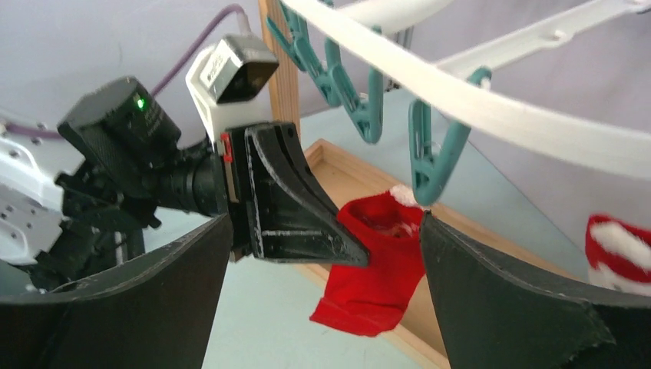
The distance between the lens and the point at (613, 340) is 52mm.
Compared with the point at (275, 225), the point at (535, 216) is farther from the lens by 376mm.
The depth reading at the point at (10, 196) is 390mm.
